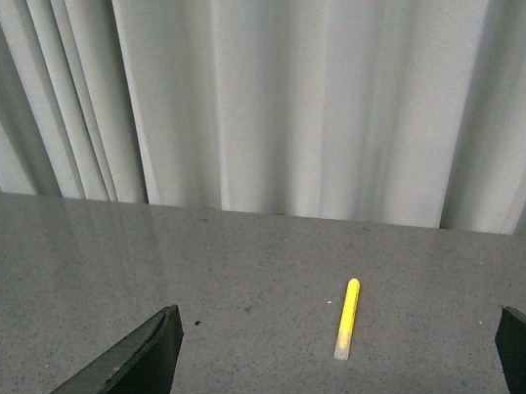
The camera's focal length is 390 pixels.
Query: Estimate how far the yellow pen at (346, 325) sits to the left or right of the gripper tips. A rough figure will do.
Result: 5 cm to the right
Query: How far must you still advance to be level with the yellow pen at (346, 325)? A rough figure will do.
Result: 27 cm
